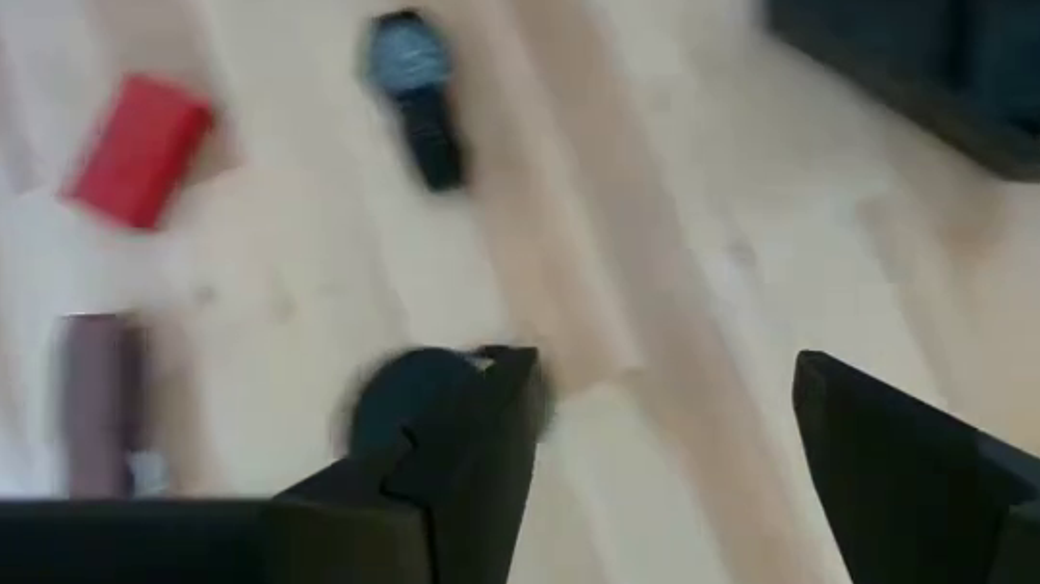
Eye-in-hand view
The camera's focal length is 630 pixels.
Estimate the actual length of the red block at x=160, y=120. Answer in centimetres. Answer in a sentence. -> The real-world length of the red block at x=160, y=120 comes to approximately 6 cm.
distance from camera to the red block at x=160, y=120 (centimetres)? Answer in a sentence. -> The camera sees the red block at x=160, y=120 at a depth of 26 cm.
